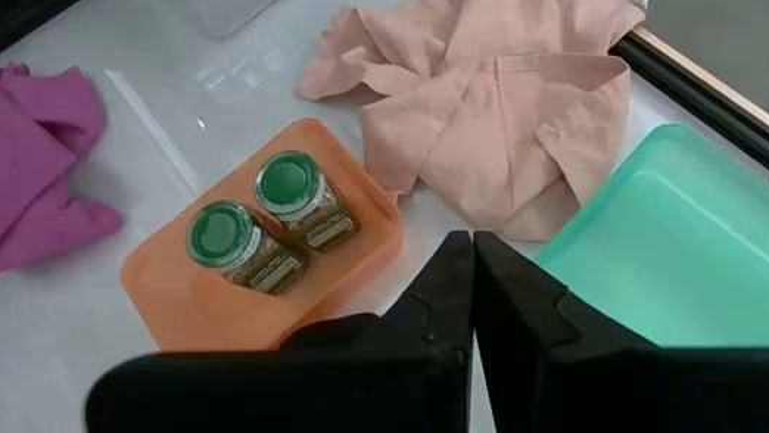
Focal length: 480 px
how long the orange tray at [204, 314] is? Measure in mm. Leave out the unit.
187
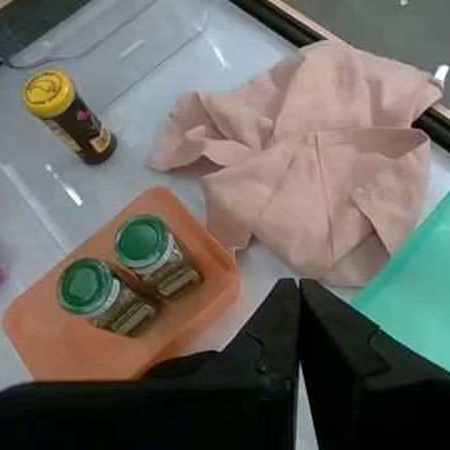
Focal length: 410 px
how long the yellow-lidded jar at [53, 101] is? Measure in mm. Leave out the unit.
110
